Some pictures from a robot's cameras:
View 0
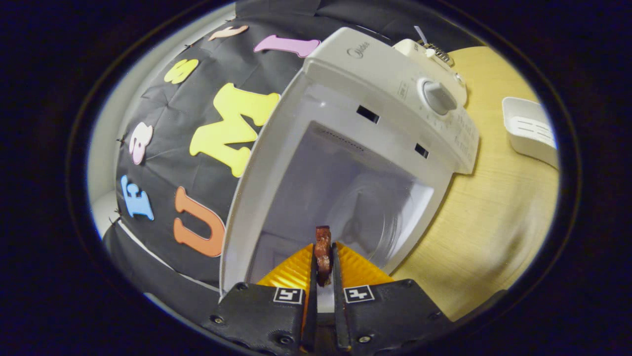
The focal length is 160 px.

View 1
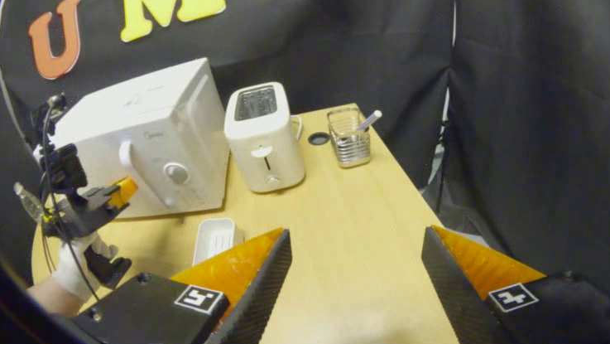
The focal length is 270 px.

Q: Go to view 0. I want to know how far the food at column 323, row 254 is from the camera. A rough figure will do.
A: Its depth is about 108 mm.
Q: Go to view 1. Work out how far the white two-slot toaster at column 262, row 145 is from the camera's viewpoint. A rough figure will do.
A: Roughly 460 mm from the viewpoint.
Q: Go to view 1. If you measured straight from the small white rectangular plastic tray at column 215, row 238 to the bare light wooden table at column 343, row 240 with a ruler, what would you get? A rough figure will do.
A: Looks like 224 mm.
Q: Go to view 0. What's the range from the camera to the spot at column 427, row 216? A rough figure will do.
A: The spot at column 427, row 216 sits about 184 mm away.
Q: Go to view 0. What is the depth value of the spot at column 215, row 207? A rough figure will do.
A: 466 mm from the camera.
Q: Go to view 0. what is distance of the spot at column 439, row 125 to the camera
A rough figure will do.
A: 110 mm from the camera.
